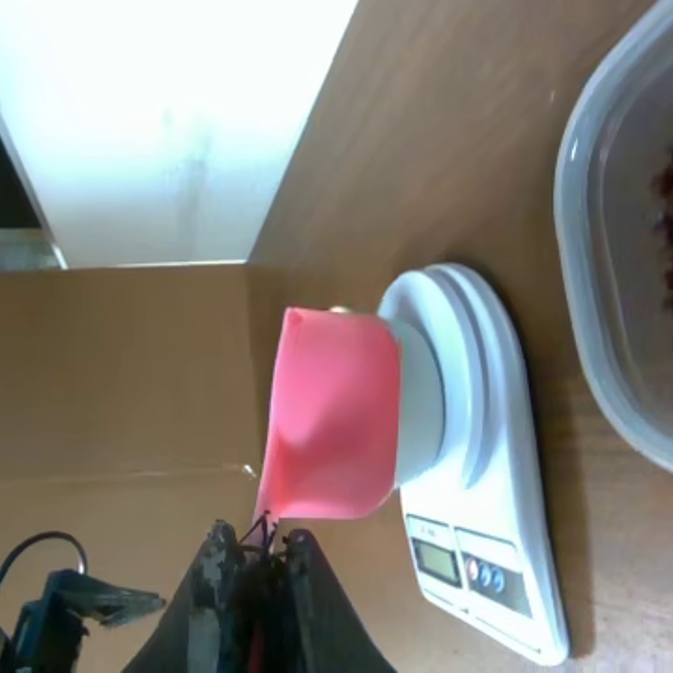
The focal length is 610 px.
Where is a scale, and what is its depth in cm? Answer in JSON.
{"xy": [472, 498], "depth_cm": 34.6}
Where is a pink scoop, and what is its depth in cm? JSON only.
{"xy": [335, 391], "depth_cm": 10.7}
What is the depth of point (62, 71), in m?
0.64
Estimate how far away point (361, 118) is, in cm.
56.9
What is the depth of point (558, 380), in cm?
30.4
